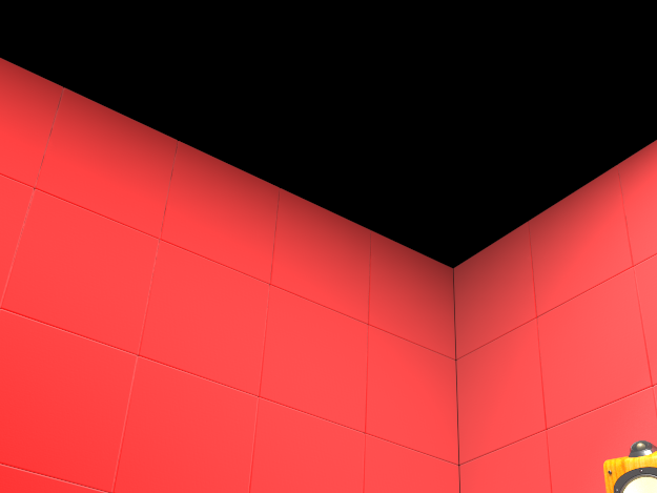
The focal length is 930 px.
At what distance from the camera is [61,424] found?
2989 millimetres

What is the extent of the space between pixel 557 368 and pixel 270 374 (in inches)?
44.4

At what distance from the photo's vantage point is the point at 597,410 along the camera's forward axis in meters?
3.42

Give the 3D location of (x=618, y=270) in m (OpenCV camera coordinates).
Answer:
(1.12, 0.09, 3.60)

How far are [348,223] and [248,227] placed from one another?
1.84 ft

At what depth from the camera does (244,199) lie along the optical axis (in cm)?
391

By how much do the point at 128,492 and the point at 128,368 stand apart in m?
0.43

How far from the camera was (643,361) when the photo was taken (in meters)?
3.33

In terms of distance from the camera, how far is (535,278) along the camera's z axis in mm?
3983

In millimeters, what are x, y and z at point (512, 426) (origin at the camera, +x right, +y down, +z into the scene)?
(742, 725, 3764)

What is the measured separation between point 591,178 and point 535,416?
3.40ft

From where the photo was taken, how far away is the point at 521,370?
3.84 metres

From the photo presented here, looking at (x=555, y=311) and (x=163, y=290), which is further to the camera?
(x=555, y=311)

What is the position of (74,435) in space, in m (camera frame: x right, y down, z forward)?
(-0.82, 0.61, 3.00)

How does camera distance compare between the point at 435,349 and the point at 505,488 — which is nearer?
the point at 505,488

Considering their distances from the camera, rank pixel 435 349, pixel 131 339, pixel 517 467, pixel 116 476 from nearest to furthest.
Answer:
pixel 116 476 < pixel 131 339 < pixel 517 467 < pixel 435 349

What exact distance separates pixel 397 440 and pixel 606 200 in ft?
4.25

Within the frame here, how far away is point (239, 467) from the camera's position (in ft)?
10.9

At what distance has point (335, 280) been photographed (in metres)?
4.01

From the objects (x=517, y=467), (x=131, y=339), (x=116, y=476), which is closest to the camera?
(x=116, y=476)

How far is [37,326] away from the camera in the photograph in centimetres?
309

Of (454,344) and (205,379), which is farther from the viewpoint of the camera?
(454,344)

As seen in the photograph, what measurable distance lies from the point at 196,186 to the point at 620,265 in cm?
170
